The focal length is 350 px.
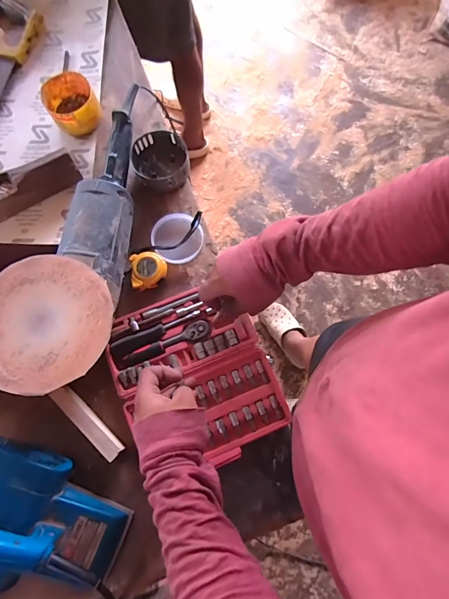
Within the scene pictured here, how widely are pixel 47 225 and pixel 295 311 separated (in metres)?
0.99

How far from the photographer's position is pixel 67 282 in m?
0.45

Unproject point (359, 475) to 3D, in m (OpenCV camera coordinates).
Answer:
(0.101, 0.131, 0.260)

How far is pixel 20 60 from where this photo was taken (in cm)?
71.5

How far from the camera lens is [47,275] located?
1.492 feet

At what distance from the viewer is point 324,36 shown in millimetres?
1700

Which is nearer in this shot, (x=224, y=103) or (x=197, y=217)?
(x=197, y=217)

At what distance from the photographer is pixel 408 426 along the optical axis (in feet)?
0.80

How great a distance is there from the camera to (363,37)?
5.505 feet

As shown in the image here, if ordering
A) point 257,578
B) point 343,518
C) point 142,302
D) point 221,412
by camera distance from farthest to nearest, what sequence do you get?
point 142,302, point 221,412, point 257,578, point 343,518

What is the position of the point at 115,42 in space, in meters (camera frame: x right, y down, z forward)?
(-0.237, -0.558, 0.755)

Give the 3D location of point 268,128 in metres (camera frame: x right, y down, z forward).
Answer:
(0.203, -0.786, 1.600)

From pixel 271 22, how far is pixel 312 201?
0.96m

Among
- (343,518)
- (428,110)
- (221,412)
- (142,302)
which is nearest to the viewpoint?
(343,518)

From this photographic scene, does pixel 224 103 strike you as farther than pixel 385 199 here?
Yes

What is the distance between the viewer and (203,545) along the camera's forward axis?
13.06 inches

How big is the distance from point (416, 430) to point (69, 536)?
1.540 feet

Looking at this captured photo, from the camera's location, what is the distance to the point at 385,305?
56.60 inches

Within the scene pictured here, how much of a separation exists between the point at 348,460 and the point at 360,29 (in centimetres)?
210.0

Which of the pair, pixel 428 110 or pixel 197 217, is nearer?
pixel 197 217

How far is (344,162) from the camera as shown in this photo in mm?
1554

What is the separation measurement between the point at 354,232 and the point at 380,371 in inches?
6.68

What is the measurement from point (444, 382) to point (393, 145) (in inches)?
64.83
